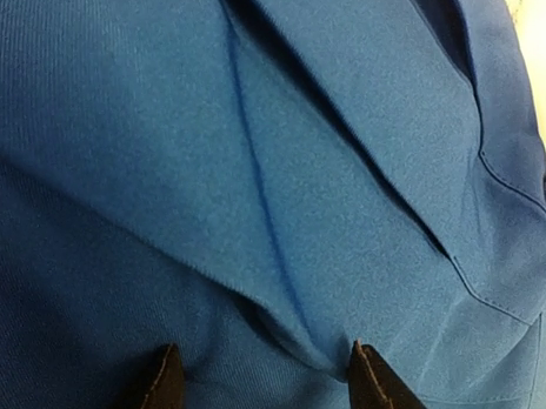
How far off are the gripper fingertips from the blue cloth @ (x=266, y=166)? (in m) 0.052
